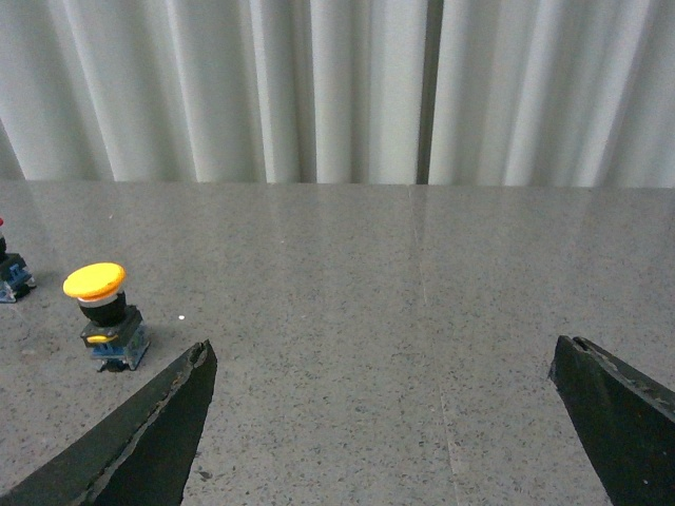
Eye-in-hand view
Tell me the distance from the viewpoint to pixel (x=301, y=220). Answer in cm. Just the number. 54.0
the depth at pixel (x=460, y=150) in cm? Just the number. 64.8
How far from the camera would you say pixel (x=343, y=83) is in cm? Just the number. 61.2
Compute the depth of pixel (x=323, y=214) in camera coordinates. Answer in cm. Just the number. 55.6
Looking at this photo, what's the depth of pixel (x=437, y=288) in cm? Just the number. 40.7
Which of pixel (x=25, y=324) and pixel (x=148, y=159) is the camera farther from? pixel (x=148, y=159)
